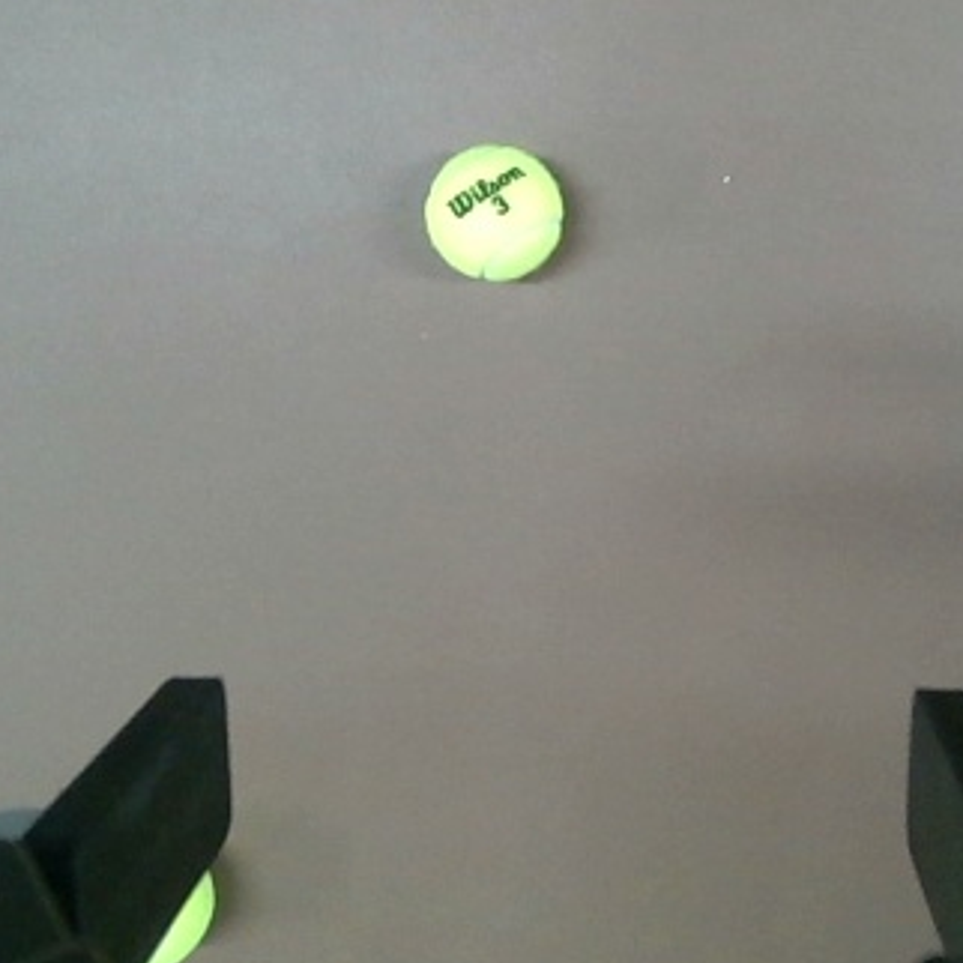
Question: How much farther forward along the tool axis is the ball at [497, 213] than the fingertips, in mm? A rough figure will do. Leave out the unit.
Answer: 405

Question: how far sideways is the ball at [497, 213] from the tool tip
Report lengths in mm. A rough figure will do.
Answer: left: 61

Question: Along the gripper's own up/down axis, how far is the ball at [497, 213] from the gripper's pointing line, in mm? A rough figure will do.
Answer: up: 76

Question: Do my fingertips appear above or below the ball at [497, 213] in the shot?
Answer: below

